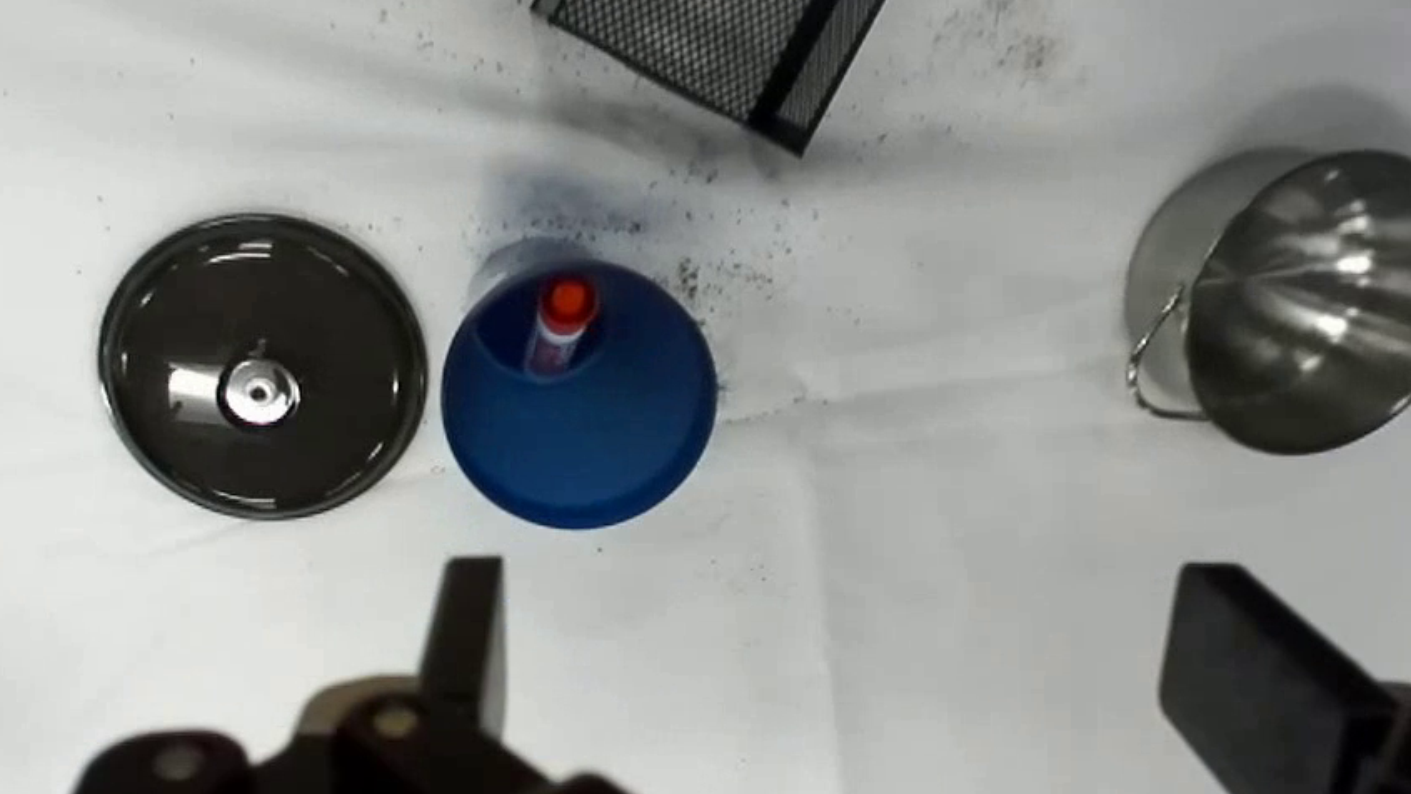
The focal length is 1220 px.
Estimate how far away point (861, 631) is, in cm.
55.9
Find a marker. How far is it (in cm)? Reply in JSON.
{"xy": [569, 301], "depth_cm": 36.6}
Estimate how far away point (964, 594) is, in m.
0.560
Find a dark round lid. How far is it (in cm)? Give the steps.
Pixel: (257, 334)
Endpoints: (262, 216), (262, 517)
Size in pixels = 517 − 216 = 301 px
Real size ≈ 12.0 cm
Distance = focal length × real size ÷ size in pixels = 1220 × 12.0 ÷ 301 = 48.6 cm
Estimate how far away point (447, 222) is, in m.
0.464
